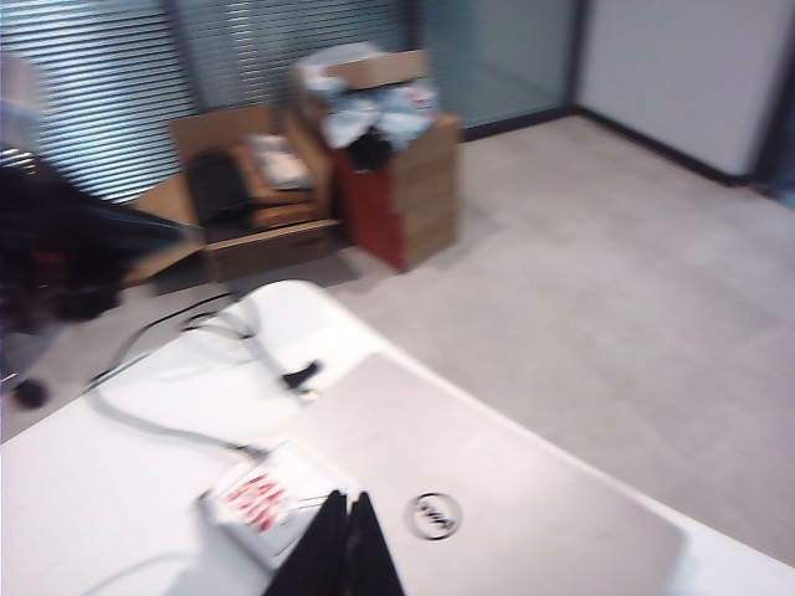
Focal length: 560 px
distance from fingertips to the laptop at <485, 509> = 38.8 cm
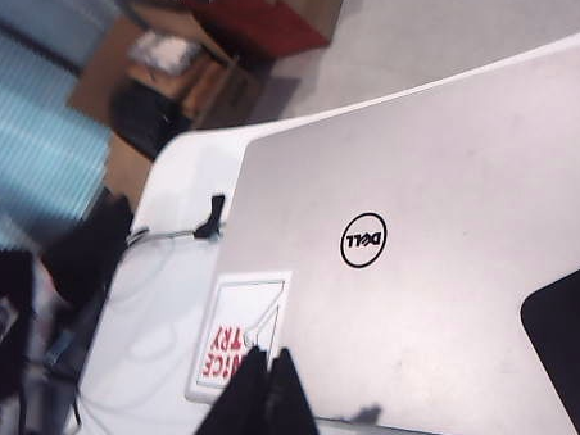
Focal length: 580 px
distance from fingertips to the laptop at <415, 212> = 29.7 cm
